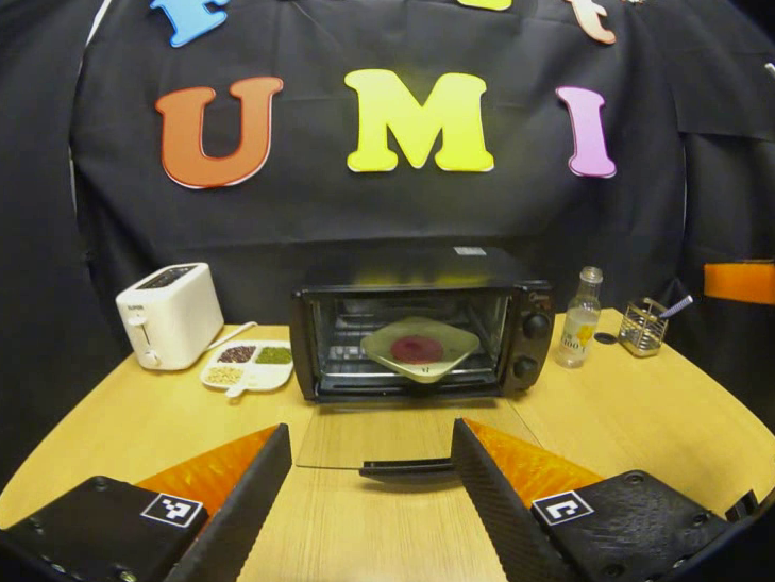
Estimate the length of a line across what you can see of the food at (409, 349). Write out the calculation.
Real size ~ 7.0 cm
Opposite edges: (390, 349), (442, 349)
Size in the image = 442 - 390 = 52 px
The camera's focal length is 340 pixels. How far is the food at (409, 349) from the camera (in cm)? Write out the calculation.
Distance = focal length * real size / size in the image = 340 * 7.0 / 52 = 45.8 cm
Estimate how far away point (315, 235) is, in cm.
69.4
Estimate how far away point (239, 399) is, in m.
0.434
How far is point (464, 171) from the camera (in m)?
0.675
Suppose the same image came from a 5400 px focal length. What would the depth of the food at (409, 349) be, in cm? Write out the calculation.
Distance = focal length * real size / size in the image = 5400 * 7.0 / 52 = 726.9 cm
